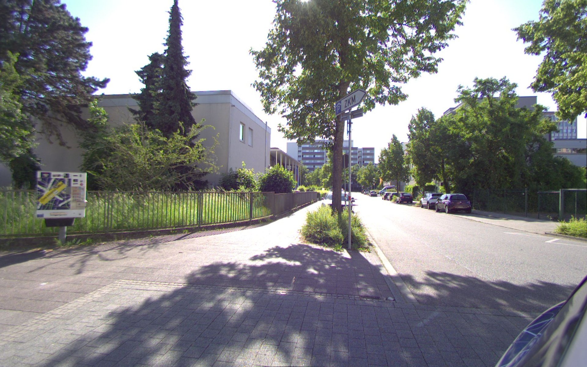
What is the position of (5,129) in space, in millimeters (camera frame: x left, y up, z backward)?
(10027, 1712, -10692)

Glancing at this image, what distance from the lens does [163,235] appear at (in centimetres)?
843

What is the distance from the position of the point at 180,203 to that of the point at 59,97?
668 inches

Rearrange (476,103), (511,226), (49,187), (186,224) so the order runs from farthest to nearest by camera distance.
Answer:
(476,103)
(511,226)
(186,224)
(49,187)

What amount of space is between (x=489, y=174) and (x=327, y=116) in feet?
73.1

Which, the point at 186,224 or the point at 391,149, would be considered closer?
the point at 186,224

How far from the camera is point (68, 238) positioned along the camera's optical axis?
738 centimetres

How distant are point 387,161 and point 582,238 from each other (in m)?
38.8

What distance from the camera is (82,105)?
858 inches

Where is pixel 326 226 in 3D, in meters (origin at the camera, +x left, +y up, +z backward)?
(-1.04, -1.25, -8.53)

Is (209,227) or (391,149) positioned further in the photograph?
(391,149)

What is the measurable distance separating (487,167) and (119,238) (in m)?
29.5

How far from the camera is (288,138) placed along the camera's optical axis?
485 inches

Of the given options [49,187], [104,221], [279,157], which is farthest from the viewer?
[279,157]

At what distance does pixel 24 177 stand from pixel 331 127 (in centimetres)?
2052

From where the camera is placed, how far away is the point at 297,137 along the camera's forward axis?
480 inches

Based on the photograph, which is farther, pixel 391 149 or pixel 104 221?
pixel 391 149

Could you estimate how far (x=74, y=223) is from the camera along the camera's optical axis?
7887mm

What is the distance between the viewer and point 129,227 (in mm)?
8633

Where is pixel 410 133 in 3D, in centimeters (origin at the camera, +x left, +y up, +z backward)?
(-1304, 487, -3284)

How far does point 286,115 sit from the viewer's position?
1133 cm

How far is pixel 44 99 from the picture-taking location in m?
20.1

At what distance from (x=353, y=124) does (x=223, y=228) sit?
5364 mm
